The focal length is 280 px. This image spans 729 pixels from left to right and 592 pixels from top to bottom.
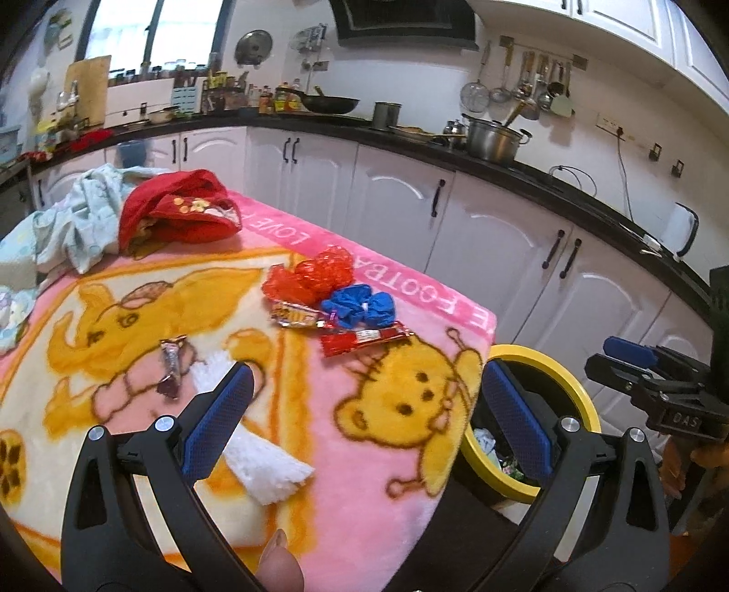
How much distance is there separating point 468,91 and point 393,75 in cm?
45.7

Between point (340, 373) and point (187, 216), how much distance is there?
0.322 meters

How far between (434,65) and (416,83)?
5.86 inches

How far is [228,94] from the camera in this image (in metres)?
1.415

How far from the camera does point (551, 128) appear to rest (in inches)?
35.08

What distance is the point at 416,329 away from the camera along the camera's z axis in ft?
1.136

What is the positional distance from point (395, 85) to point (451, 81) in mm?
336

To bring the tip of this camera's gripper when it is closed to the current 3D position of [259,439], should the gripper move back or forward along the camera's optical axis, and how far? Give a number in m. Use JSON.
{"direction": "forward", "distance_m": 0.047}

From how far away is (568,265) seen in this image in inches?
24.82

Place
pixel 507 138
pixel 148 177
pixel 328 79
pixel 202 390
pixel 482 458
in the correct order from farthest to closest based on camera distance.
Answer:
pixel 328 79 > pixel 507 138 > pixel 148 177 > pixel 482 458 > pixel 202 390

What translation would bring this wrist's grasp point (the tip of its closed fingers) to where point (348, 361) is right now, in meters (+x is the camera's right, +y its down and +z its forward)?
(-0.016, 0.040, 0.154)

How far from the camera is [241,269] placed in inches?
14.99

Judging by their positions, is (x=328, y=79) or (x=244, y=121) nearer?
(x=244, y=121)

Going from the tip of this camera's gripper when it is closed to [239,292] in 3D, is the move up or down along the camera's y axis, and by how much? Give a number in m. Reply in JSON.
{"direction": "up", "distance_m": 0.031}

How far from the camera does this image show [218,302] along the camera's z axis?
31.5cm

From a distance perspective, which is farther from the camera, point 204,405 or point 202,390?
point 202,390

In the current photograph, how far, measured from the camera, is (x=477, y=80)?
38.82 inches

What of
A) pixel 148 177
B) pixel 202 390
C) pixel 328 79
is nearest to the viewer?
pixel 202 390

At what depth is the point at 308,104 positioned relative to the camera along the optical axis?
3.822 ft

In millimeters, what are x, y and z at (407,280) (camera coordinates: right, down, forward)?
(67, -14, 440)

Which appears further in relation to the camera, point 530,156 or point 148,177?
point 530,156

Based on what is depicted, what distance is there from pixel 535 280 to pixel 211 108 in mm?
2058

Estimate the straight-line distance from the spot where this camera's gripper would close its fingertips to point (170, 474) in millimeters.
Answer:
99

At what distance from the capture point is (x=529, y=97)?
0.875 metres

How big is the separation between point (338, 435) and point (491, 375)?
161mm

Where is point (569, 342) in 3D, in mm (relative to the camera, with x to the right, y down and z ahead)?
(644, 166, 703)

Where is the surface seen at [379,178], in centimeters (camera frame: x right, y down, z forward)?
(5.3, -39.6, 94.6)
